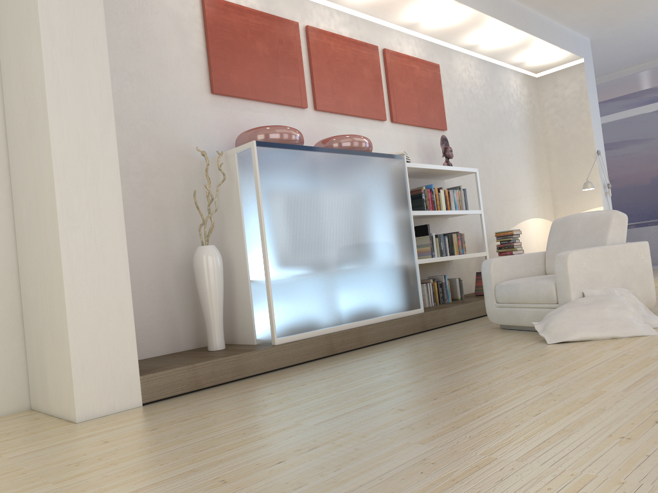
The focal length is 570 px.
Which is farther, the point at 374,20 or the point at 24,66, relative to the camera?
the point at 374,20

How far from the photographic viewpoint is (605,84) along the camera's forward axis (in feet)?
34.9

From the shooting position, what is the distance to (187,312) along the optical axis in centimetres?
414

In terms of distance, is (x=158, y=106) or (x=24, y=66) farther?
(x=158, y=106)

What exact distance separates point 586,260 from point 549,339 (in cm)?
68

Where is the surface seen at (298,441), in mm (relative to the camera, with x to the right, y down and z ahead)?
(-115, 732, 2139)

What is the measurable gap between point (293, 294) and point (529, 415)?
2.11 metres

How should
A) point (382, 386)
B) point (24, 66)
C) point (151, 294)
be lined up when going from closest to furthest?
1. point (382, 386)
2. point (24, 66)
3. point (151, 294)

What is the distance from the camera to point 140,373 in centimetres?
320

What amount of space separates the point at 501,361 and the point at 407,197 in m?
2.09

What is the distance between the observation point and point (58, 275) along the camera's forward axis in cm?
294

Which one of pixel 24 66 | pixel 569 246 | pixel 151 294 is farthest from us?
pixel 569 246

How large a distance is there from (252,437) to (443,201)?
4.11 metres

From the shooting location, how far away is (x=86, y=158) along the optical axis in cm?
304

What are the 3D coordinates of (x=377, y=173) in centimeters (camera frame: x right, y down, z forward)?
(40, -61, 475)

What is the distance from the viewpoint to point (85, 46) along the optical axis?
310 cm

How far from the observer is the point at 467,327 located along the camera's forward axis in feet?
16.2

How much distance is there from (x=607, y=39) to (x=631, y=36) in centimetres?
36

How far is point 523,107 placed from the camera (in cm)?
824

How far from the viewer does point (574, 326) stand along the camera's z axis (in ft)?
12.0

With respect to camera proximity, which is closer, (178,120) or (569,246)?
(178,120)

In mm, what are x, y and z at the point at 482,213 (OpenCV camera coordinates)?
(1684, -364, 6263)

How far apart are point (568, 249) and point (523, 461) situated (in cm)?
324
